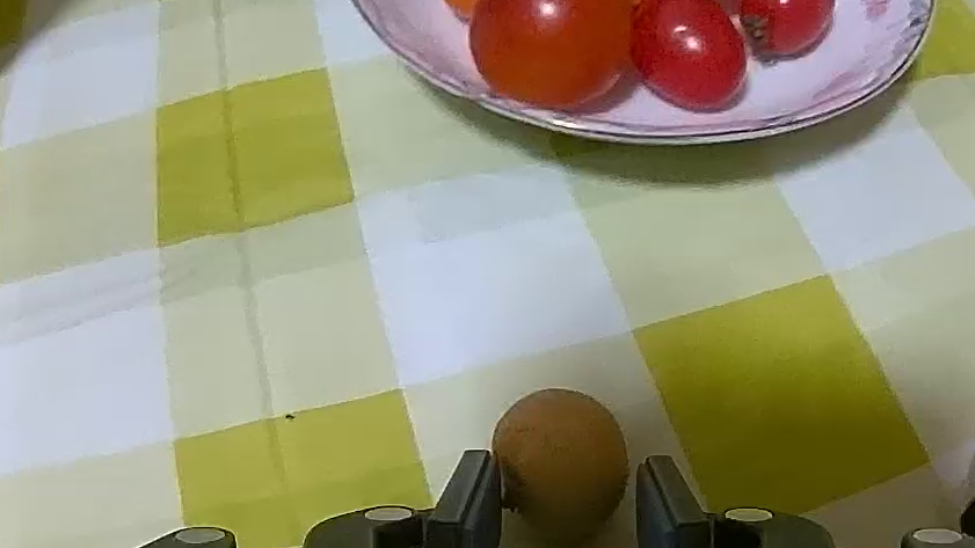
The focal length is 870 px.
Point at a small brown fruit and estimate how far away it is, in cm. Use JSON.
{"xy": [560, 465], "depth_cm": 14.8}
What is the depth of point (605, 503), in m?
0.153
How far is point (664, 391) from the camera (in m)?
0.194
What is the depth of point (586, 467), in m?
0.148
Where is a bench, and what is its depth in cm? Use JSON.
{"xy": [114, 213], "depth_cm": 21.1}
